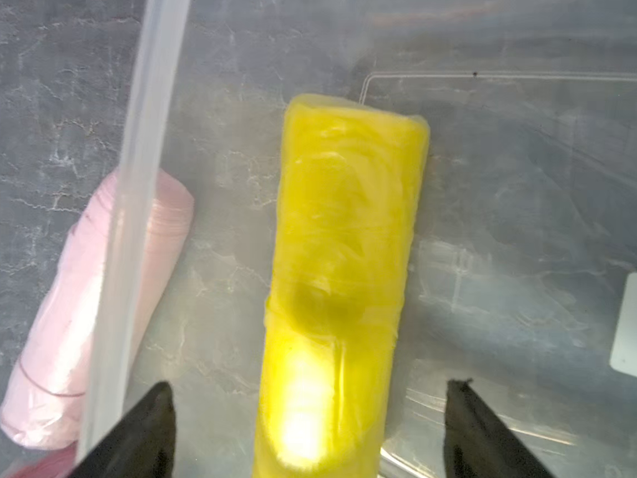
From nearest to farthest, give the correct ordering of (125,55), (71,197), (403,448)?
(403,448), (125,55), (71,197)

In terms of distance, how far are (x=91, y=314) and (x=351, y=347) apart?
0.12m

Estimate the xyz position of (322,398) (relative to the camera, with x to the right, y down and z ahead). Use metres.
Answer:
(0.001, 0.043, 0.116)

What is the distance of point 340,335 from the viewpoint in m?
0.11

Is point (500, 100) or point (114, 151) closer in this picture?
point (500, 100)

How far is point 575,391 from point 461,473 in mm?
62

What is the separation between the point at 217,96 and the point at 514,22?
0.14 metres

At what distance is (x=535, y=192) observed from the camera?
0.14 metres

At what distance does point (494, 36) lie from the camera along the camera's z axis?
136 millimetres

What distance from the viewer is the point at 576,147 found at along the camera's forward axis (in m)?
0.13

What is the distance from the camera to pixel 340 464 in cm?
11.8

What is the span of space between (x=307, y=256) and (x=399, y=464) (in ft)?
0.32

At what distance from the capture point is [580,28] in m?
0.13

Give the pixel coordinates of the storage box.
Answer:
(169, 14)

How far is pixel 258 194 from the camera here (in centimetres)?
17.9

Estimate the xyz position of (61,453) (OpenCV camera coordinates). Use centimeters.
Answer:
(-14.1, 10.8, 21.1)

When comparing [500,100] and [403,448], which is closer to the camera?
[500,100]

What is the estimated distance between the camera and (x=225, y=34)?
18.3 cm
